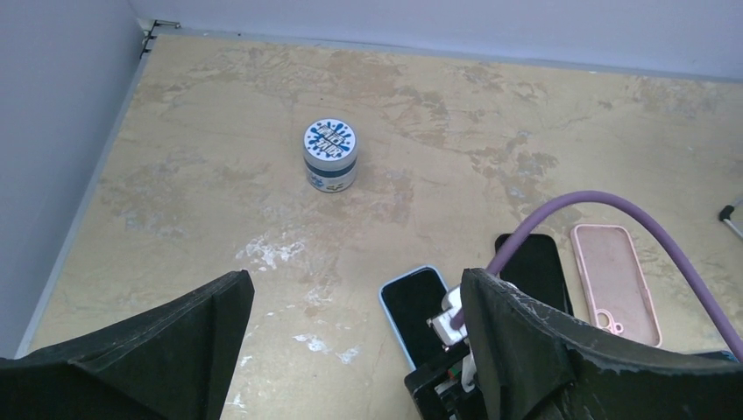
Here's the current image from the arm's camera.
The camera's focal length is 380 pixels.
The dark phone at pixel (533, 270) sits 36.0 centimetres from the gripper's fingertips.
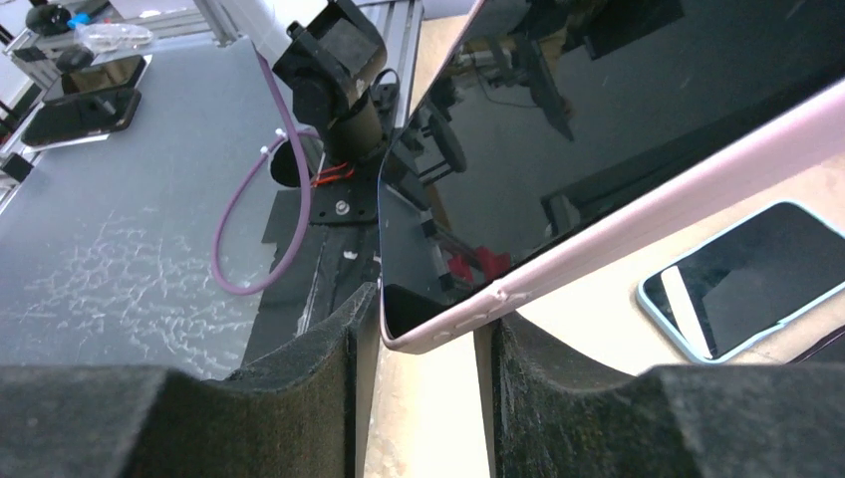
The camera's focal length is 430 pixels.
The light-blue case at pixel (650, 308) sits 23.0 centimetres from the gripper's fingertips.
